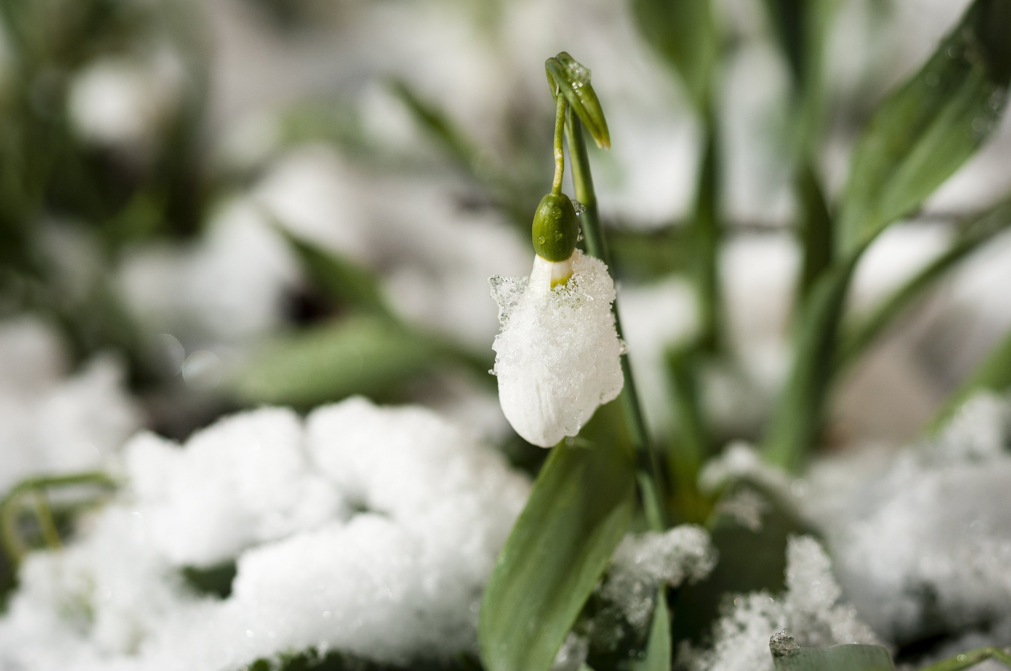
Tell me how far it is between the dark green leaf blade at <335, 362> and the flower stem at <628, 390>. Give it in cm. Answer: 8.1 cm
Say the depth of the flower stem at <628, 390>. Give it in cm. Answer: 8.6 cm
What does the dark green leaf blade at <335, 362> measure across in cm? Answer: 1.2 cm
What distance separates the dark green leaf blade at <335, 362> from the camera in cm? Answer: 15.7 cm
